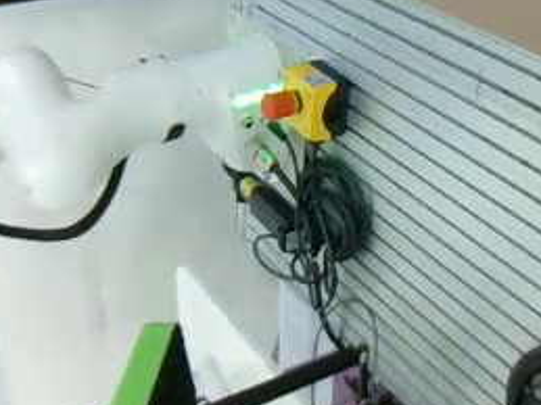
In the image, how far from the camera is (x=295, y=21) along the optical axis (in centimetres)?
101.3

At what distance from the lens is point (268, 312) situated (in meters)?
1.446

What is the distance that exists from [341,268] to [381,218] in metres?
0.146

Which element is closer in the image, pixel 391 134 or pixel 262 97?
pixel 391 134

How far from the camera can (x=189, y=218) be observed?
1.461 metres

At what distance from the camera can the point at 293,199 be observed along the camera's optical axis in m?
1.128

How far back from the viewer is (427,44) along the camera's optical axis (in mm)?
791

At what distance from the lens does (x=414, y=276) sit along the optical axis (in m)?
0.929

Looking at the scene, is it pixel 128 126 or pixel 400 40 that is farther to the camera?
pixel 128 126

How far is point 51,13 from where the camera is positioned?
4.031 ft

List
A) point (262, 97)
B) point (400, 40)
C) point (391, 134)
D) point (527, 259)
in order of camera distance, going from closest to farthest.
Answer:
point (527, 259) < point (400, 40) < point (391, 134) < point (262, 97)

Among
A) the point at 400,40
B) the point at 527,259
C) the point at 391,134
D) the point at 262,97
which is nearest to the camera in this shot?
the point at 527,259

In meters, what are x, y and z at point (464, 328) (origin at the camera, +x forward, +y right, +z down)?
(0.868, 0.225, 0.152)

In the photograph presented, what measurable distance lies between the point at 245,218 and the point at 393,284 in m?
0.406

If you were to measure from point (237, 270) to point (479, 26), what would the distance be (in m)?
0.998

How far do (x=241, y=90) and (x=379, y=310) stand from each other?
0.348m

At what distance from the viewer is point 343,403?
3.560ft

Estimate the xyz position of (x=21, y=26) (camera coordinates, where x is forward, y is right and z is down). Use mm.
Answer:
(1212, -424, -285)

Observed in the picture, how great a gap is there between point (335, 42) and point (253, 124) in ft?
0.554

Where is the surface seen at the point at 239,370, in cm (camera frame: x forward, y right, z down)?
(129.2, -5.8, 28.9)

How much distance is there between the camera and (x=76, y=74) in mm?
1254

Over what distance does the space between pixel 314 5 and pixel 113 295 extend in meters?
0.761

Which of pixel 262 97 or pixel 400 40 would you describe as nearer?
pixel 400 40
